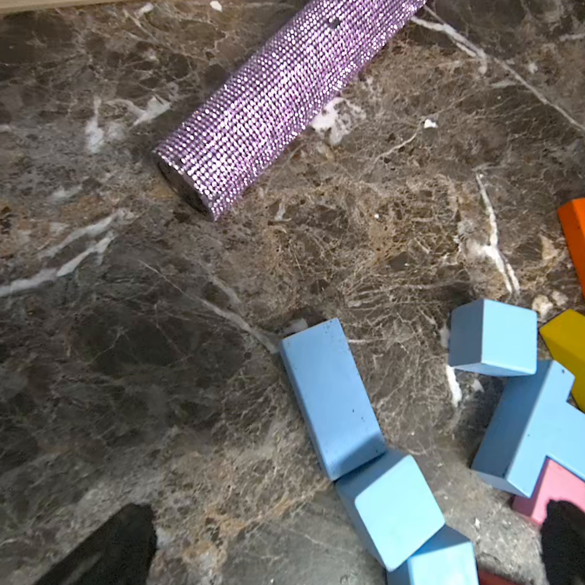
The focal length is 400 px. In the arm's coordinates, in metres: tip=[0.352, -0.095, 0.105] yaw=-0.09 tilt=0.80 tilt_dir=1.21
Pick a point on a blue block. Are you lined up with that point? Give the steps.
Blue block: pixel (345, 435)
Spot straight below the gripper: (288, 473)
Error right in the picture ≈ 0.022 m
Error up in the picture ≈ 0.015 m
Picture right, in the arm's axes = (cos(yaw), sin(yaw)) = (cos(-0.09), sin(-0.09)) = (0.996, -0.090)
Picture up, in the arm's axes = (-sin(yaw), cos(yaw)) = (0.090, 0.996)
Move = error right × picture right + error up × picture up = 0.022 × (0.996, -0.090) + 0.015 × (0.090, 0.996) = (0.023, 0.013) m
Target = tip + move = (0.352, -0.095) + (0.023, 0.013) = (0.375, -0.082) m
Length of the move = √(0.023² + 0.013²) = 0.026 m
Lined up (within 0.02 m)? 0.026 ≥ 0.02, so no
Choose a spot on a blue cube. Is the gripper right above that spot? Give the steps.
Blue cube: pixel (492, 328)
Spot straight below the gripper: (288, 473)
Error right in the picture ≈ 0.089 m
Error up in the picture ≈ 0.059 m
Picture right, in the arm's axes = (cos(yaw), sin(yaw)) = (cos(-0.09), sin(-0.09)) = (0.996, -0.090)
Picture up, in the arm's axes = (-sin(yaw), cos(yaw)) = (0.090, 0.996)
Move = error right × picture right + error up × picture up = 0.089 × (0.996, -0.090) + 0.059 × (0.090, 0.996) = (0.094, 0.051) m
Target = tip + move = (0.352, -0.095) + (0.094, 0.051) = (0.446, -0.044) m
Length of the move = √(0.094² + 0.051²) = 0.107 m
Lined up (within 0.02 m)? 0.107 ≥ 0.02, so no
